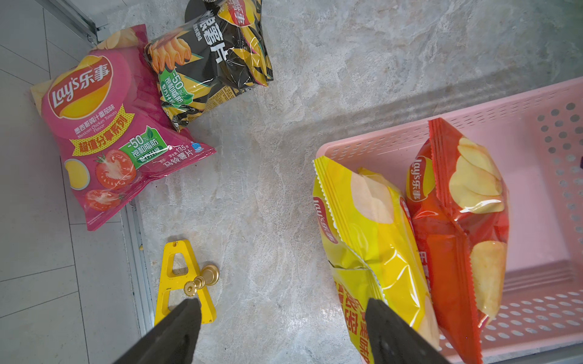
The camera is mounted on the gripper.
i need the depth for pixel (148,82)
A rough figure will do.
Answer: 30cm from the camera.
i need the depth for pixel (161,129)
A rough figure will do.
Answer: 29cm from the camera.
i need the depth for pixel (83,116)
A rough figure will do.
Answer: 28cm from the camera.
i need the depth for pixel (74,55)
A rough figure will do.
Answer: 37cm from the camera.
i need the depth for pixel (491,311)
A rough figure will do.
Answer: 15cm from the camera.
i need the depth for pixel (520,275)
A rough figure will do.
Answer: 29cm from the camera.
